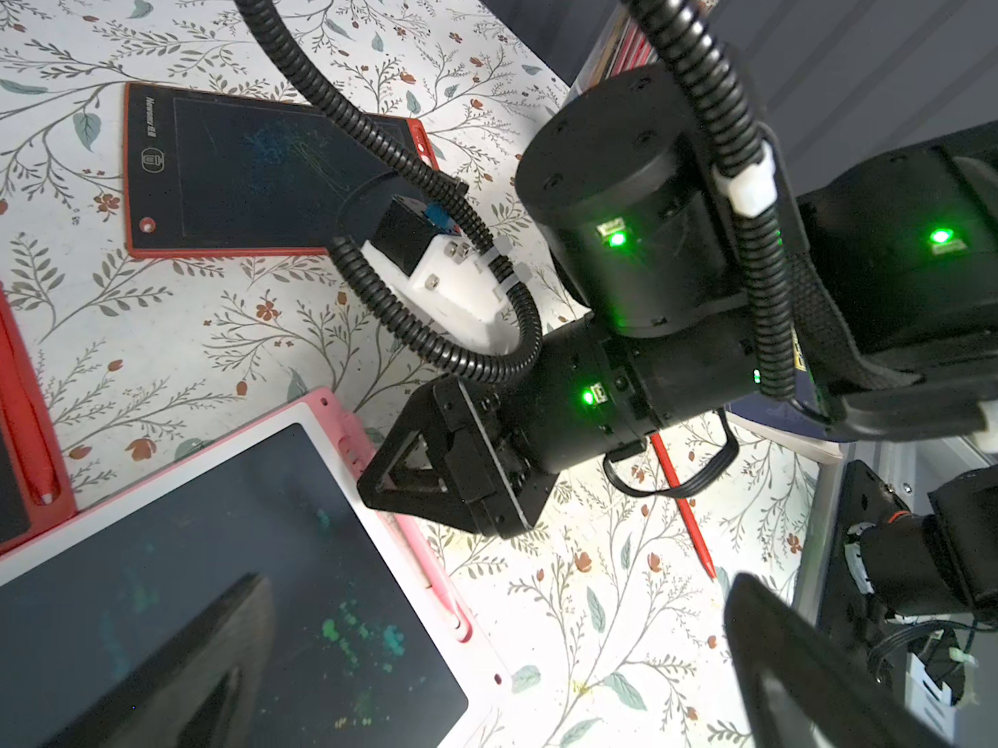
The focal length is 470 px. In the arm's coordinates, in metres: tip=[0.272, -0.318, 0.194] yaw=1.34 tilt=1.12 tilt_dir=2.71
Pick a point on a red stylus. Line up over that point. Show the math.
Red stylus: pixel (14, 404)
Where the gripper would land: (362, 647)
Gap right in the picture ≈ -0.178 m
Gap up in the picture ≈ 0.089 m
Picture right, in the arm's axes = (cos(yaw), sin(yaw)) = (cos(1.34), sin(1.34)) = (0.229, 0.973)
Picture up, in the arm's axes = (-sin(yaw), cos(yaw)) = (-0.973, 0.229)
Move = gap right × picture right + gap up × picture up = -0.178 × (0.229, 0.973) + 0.089 × (-0.973, 0.229) = (-0.127, -0.153) m
New position = tip + move = (0.272, -0.318) + (-0.127, -0.153) = (0.145, -0.471) m
Length of the move = √((-0.127)² + (-0.153)²) = 0.199 m
Lined up before moving (within 0.02 m)? 0.199 ≥ 0.02, so no
